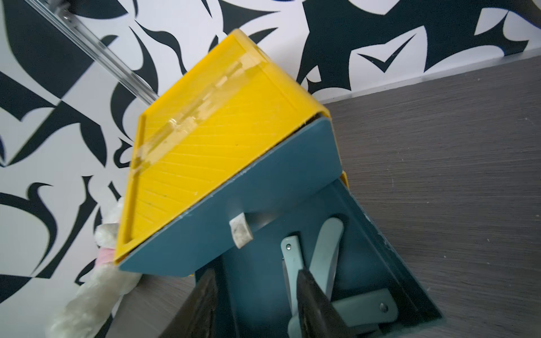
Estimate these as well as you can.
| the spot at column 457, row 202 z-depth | 24 cm |
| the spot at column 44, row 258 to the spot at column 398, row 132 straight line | 72 cm |
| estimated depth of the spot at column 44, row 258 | 39 cm |
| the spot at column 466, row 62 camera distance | 31 cm |
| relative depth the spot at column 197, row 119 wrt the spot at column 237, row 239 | 4 cm |
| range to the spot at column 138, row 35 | 45 cm |
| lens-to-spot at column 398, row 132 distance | 32 cm |
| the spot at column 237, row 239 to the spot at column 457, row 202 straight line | 28 cm |
